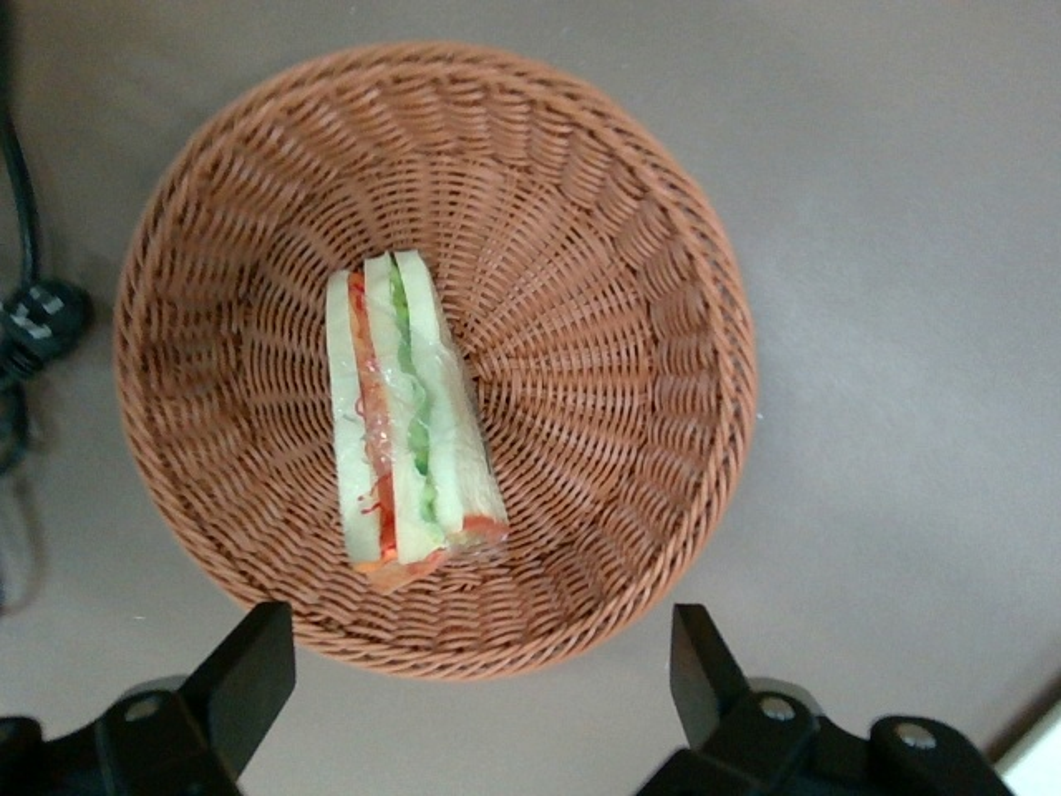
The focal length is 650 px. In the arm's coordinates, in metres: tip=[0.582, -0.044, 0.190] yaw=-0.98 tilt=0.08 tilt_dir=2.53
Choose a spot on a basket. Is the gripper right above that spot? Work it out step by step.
Basket: pixel (581, 257)
Spot straight below the gripper: (533, 444)
Error right in the picture ~ 0.024 m
Error up in the picture ~ 0.093 m
Picture right, in the arm's axes = (cos(yaw), sin(yaw)) = (cos(-0.98), sin(-0.98)) = (0.557, -0.830)
Picture up, in the arm's axes = (-sin(yaw), cos(yaw)) = (0.830, 0.557)
Move = error right * picture right + error up * picture up = 0.024 * (0.557, -0.830) + 0.093 * (0.830, 0.557) = (0.091, 0.032) m
New position = tip + move = (0.582, -0.044) + (0.091, 0.032) = (0.673, -0.012) m
Length of the move = sqrt(0.091**2 + 0.032**2) = 0.096 m
Lined up (within 0.02 m)? 0.096 >= 0.02, so no
